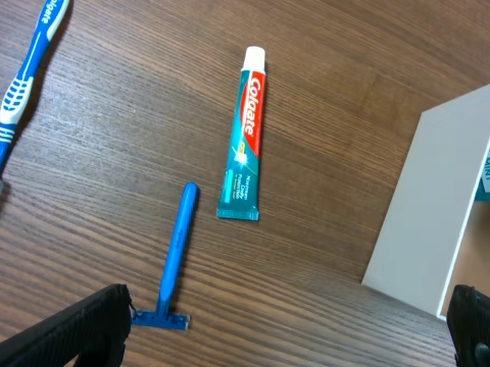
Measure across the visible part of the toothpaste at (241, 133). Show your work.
Real span ≈ 13.5 cm
Edge pixels: (238, 218), (245, 56)
Apparent span = sqrt((245 - 238)^2 + (218 - 56)^2) = 162 px
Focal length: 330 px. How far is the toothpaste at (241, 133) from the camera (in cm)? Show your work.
Depth = focal length * real span / apparent span = 330 * 13.5 / 162 = 27.5 cm
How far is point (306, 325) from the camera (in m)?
0.288
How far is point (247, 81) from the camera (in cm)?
27.1
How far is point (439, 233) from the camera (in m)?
0.236
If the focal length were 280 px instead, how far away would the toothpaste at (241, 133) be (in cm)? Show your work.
Depth = focal length * real span / apparent span = 280 * 13.5 / 162 = 23.3 cm
